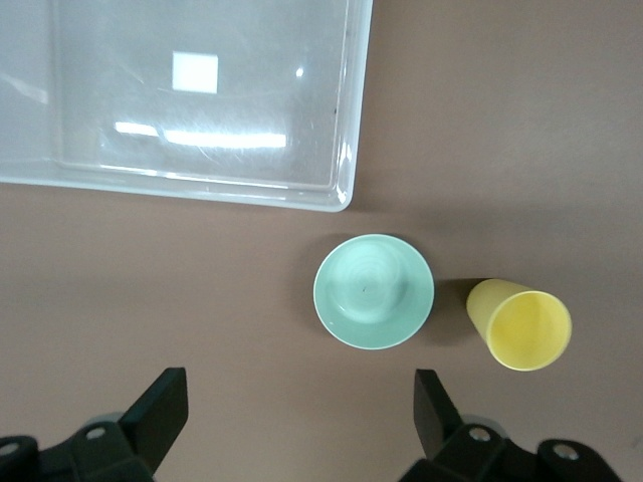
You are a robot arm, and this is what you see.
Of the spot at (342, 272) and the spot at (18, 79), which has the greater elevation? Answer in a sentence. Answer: The spot at (18, 79) is higher.
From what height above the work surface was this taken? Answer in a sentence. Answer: It's 41.5 cm up.
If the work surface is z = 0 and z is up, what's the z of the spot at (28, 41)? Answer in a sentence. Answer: It's 2.3 cm up.
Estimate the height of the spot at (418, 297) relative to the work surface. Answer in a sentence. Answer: It's 2.5 cm up.
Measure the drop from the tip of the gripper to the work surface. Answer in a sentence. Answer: The drop is 26.5 cm.
